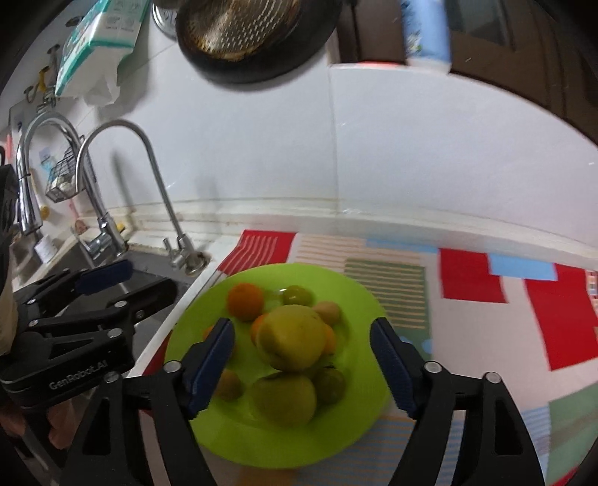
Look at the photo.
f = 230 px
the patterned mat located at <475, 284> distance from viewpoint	23.7 centimetres
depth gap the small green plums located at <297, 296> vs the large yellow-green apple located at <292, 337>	10.7 centimetres
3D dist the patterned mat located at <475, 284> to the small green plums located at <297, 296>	23.0 centimetres
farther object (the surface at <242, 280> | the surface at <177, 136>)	The surface at <177, 136>
